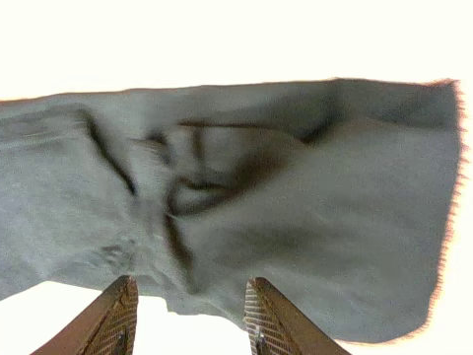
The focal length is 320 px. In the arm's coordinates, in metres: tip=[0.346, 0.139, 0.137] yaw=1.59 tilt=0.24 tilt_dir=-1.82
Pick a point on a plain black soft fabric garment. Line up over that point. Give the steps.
Plain black soft fabric garment: pixel (200, 187)
Going straight down, the gripper lands at: (238, 156)
Offset right in the image ~ -0.027 m
Offset up in the image ~ -0.026 m
Image right, in the arm's axes = (cos(yaw), sin(yaw)) = (cos(1.59), sin(1.59)) = (-0.019, 1.000)
Image up, in the arm's axes = (-sin(yaw), cos(yaw)) = (-1.000, -0.019)
Move = offset right * image right + offset up * image up = -0.027 * (-0.019, 1.000) + (-0.026) * (-1.000, -0.019) = (0.027, -0.027) m
Goal = tip + move = (0.346, 0.139) + (0.027, -0.027) = (0.373, 0.112) m
Length of the move = sqrt(0.027**2 + (-0.027)**2) = 0.038 m
Lined up before the move (within 0.02 m)? 0.038 >= 0.02, so no
